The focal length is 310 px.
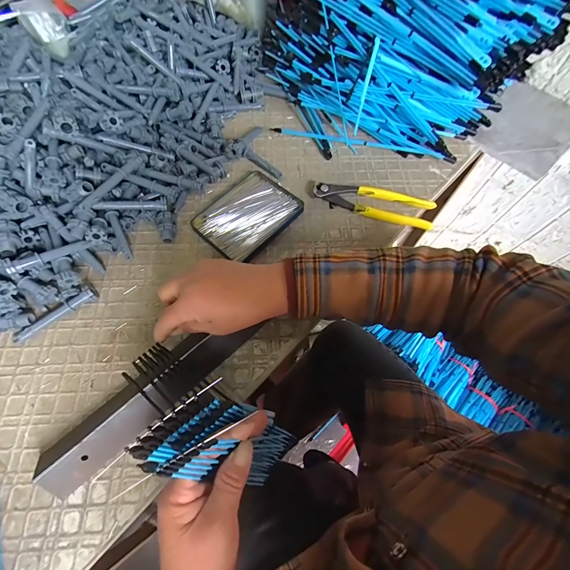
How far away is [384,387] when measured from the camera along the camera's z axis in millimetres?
510

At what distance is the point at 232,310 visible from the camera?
282 millimetres

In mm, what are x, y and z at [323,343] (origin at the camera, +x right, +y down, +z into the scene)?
(72, 110, 583)

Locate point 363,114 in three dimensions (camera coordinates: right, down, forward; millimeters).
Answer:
(121, -265, 480)

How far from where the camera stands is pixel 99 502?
287 mm

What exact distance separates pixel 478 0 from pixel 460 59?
3.74 inches

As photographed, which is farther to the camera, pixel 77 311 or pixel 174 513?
pixel 77 311

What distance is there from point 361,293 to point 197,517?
0.697ft

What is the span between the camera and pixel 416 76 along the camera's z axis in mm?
430

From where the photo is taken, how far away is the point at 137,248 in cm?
40.2

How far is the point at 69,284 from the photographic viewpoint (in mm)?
356

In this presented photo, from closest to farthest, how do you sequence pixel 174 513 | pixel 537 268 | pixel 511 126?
pixel 174 513, pixel 537 268, pixel 511 126

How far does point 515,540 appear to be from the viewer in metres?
0.173

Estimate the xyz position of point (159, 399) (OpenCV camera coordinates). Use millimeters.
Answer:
(-123, 112, 304)

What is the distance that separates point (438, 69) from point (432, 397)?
477mm

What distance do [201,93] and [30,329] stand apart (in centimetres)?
40.4

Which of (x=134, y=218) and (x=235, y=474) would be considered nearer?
(x=235, y=474)

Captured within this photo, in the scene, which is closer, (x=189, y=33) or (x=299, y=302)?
(x=299, y=302)

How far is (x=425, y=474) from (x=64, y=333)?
42.7cm

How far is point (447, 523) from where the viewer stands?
0.700ft

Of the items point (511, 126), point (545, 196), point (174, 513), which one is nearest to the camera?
point (174, 513)

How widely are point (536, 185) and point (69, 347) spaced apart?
2.771 ft

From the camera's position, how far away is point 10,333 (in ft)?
1.143
